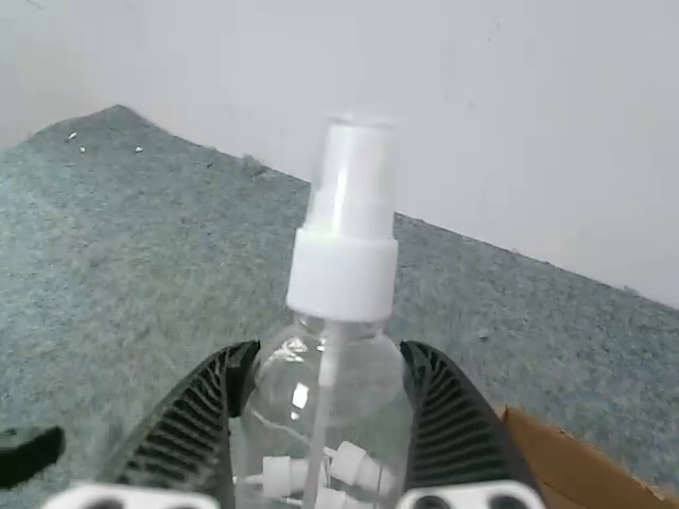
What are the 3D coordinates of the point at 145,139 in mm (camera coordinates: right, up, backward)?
(-288, 164, -681)

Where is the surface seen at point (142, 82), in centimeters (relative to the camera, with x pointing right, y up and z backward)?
(-31.4, 26.4, -73.2)

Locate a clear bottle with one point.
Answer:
(324,397)

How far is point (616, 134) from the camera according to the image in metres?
0.449

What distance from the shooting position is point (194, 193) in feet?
1.883

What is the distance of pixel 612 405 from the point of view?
0.392 meters

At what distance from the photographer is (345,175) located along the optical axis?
10.9 centimetres

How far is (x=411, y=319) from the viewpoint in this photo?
1.510ft

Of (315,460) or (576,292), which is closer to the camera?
(315,460)

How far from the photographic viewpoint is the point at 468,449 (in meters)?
0.088

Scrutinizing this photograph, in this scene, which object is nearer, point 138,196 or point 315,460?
point 315,460

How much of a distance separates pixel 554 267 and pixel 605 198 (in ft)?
0.289

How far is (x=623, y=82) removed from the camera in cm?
42.4

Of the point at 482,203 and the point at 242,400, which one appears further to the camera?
the point at 482,203

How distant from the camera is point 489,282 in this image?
19.56 inches

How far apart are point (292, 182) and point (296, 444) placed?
497mm

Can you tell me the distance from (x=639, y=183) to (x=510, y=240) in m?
0.140

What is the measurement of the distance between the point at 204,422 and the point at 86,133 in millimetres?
715
